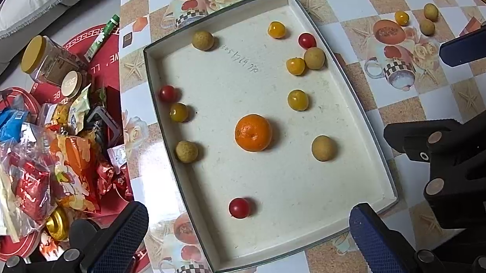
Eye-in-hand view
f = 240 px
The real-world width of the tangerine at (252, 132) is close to 1.5 inches.
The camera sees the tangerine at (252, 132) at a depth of 9.5 inches.
